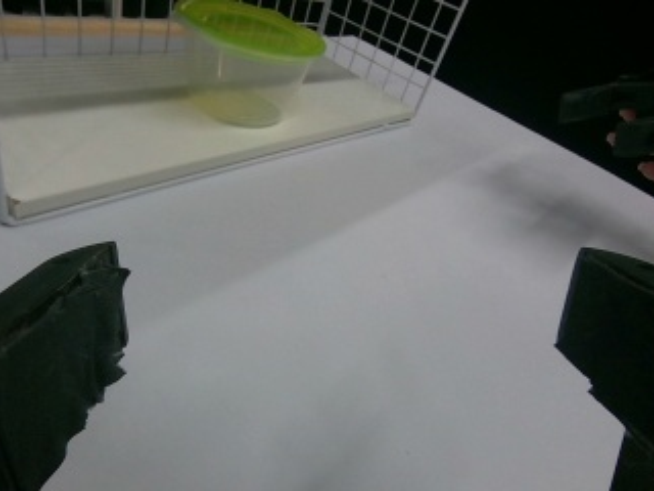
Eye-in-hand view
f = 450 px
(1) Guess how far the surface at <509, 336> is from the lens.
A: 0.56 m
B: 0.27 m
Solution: B
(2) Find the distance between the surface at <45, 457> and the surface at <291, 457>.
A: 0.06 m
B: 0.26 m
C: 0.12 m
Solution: C
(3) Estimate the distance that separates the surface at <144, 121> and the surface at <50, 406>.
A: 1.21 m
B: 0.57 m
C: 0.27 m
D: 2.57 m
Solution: C
